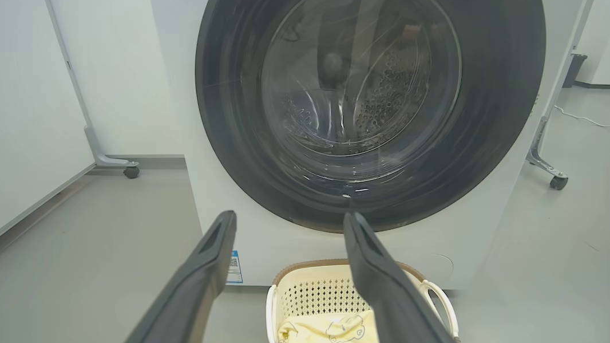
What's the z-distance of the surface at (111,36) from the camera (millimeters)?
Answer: 951 mm
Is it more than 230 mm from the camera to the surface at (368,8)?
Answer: yes
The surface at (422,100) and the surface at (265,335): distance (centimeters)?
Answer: 52.8 cm
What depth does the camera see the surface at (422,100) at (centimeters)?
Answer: 47.1 cm
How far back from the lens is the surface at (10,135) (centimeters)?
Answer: 77.8 cm
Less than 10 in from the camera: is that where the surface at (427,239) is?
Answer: no
